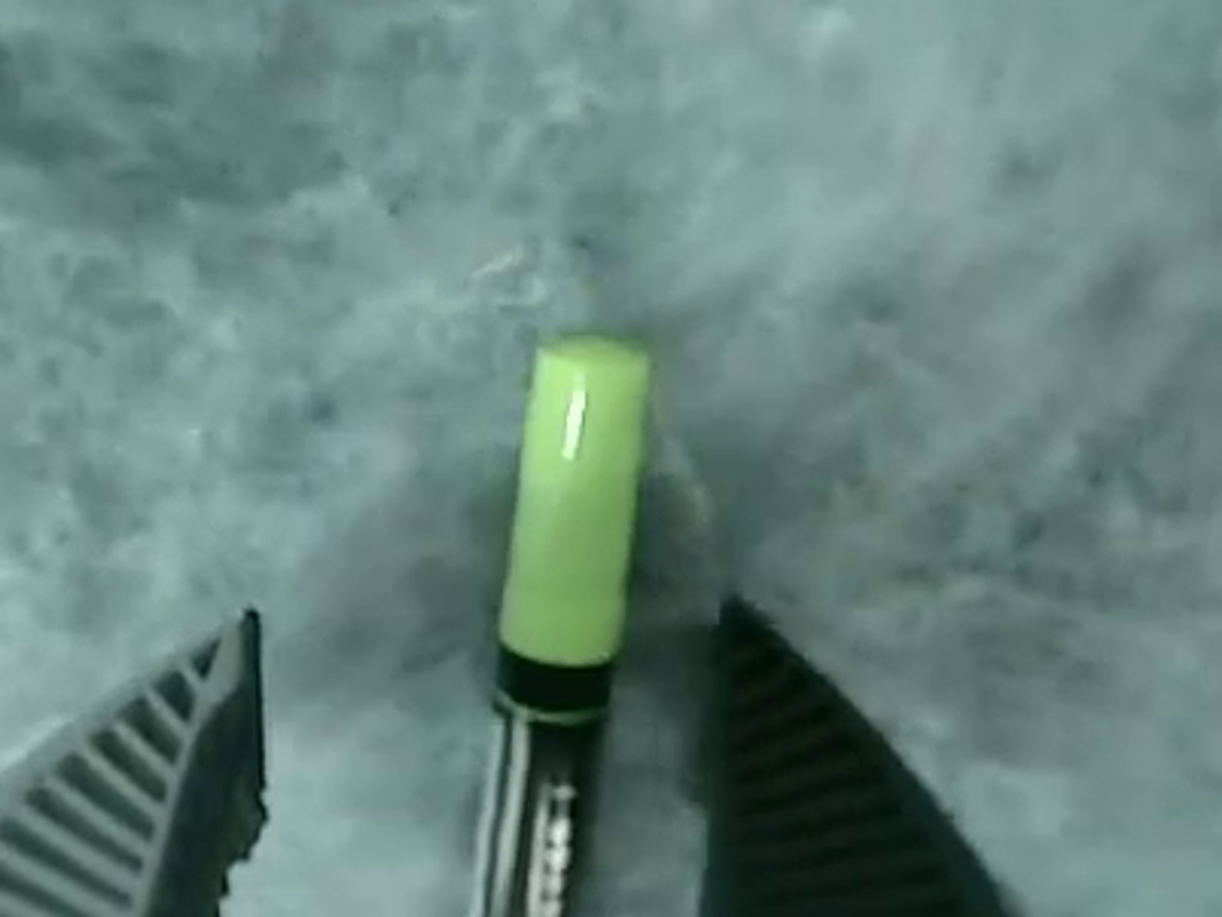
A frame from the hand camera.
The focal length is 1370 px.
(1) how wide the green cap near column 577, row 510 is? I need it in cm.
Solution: 1.0 centimetres
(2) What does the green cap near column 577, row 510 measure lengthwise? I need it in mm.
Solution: 29 millimetres
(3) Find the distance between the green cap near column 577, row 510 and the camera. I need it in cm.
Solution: 11.7 centimetres
